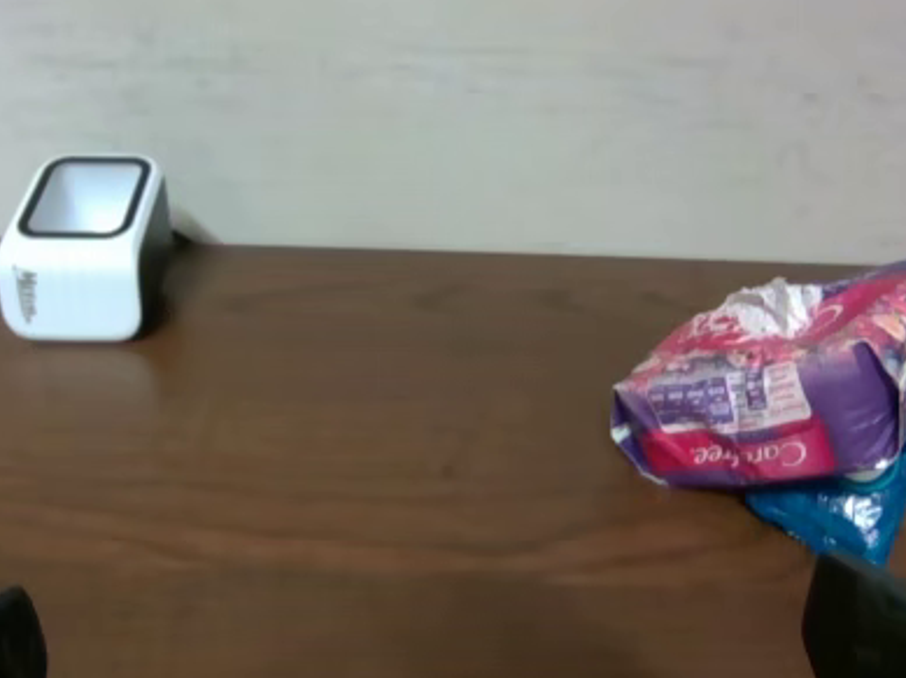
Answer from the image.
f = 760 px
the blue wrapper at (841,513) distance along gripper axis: 0.199 m.
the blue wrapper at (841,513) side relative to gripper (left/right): Right.
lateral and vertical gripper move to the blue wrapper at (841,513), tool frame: Right by 0.190 m; down by 0.125 m.
